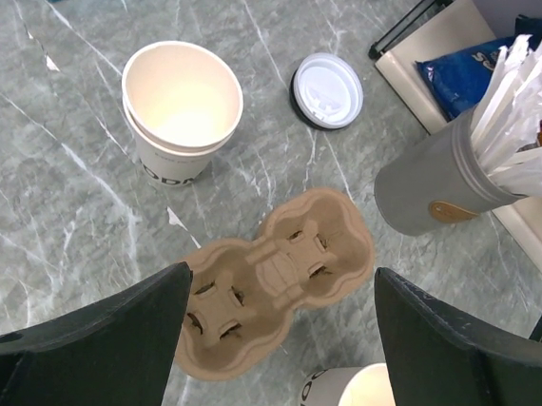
The real width of the paper cup @ (183, 97) is roughly nine centimetres.
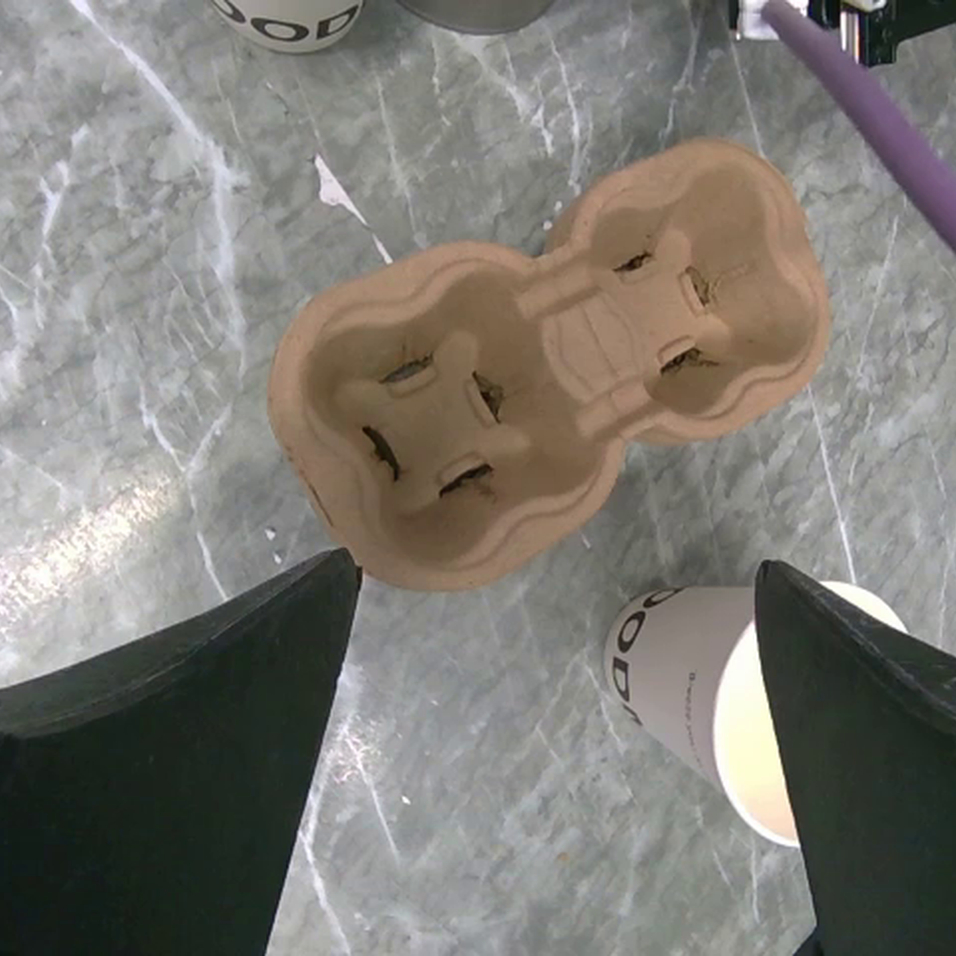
The real width of the brown two-cup tray is roughly nine centimetres.
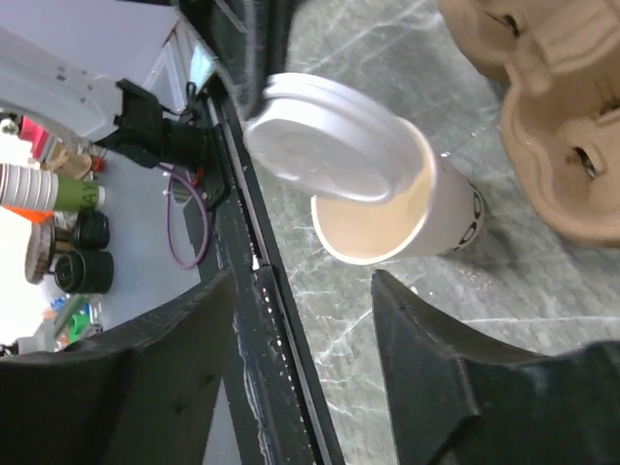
The real width of the lid @ (320, 135) is roughly eight centimetres.
